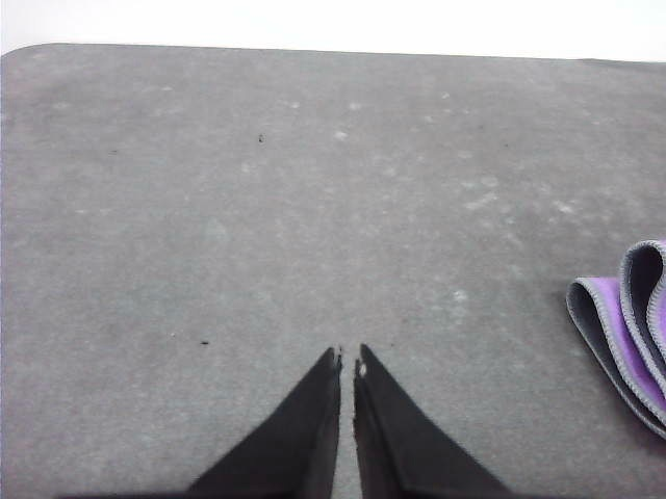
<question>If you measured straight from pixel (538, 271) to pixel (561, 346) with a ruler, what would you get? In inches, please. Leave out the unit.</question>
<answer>2.6</answer>
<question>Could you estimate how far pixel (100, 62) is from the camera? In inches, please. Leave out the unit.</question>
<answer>23.7</answer>
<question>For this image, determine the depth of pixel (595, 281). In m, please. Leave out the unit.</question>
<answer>0.275</answer>
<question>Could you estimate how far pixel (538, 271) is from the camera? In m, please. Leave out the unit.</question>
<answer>0.319</answer>
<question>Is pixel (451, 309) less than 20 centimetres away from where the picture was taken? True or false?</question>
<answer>false</answer>
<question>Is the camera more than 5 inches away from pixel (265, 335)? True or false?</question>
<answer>true</answer>
